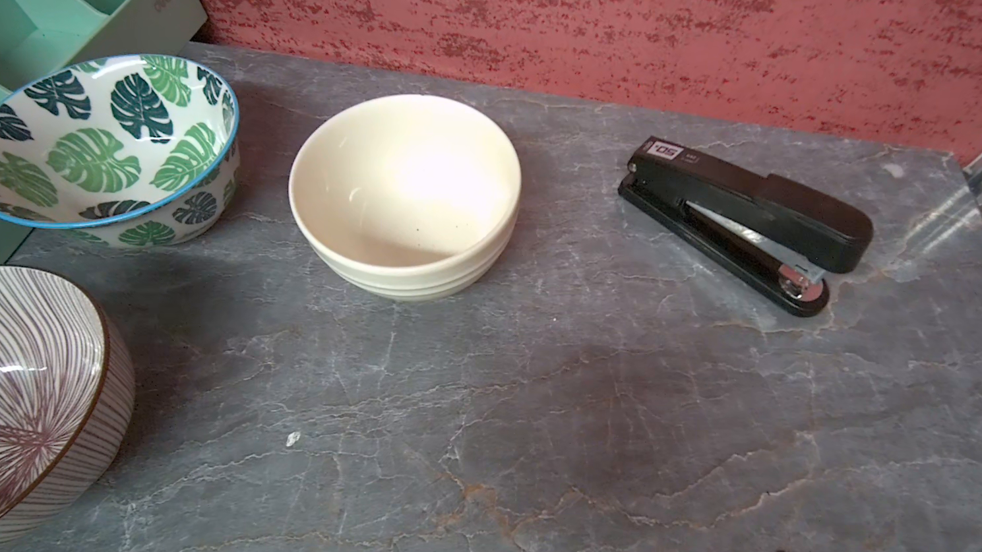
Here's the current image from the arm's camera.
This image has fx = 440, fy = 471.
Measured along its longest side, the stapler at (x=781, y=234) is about 13.8 cm.
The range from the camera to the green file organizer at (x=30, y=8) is 29.1 cm.
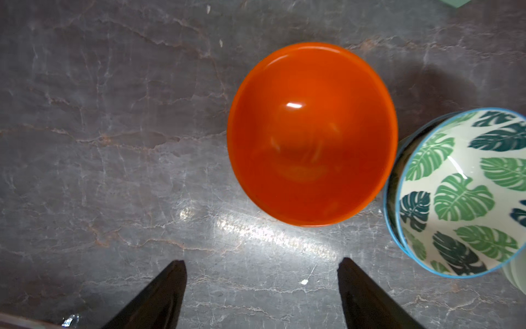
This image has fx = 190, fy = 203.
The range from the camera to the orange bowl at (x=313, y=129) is 15.8 cm.
